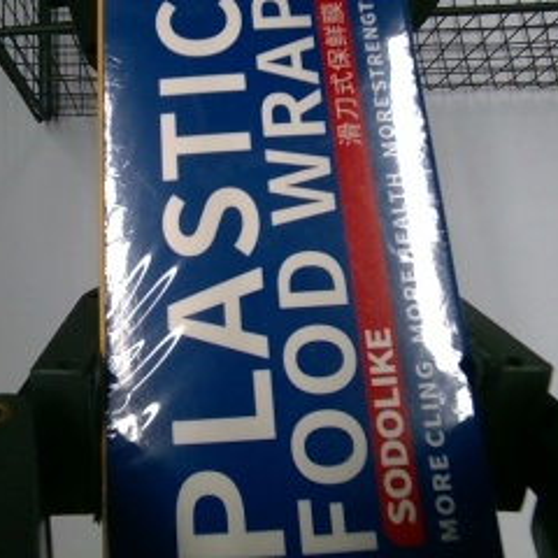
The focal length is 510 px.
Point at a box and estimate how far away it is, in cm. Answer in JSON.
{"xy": [298, 447], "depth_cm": 6.7}
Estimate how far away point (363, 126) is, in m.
0.077
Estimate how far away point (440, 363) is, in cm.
7.0
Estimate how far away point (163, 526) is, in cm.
6.6
